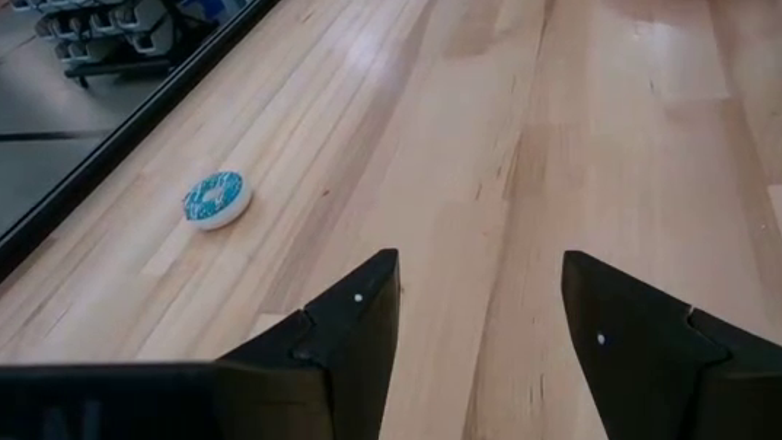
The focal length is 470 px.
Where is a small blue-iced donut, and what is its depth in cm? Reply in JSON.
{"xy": [219, 197], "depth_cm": 33.6}
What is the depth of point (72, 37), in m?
2.898
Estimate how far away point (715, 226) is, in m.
0.237
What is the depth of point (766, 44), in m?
0.328
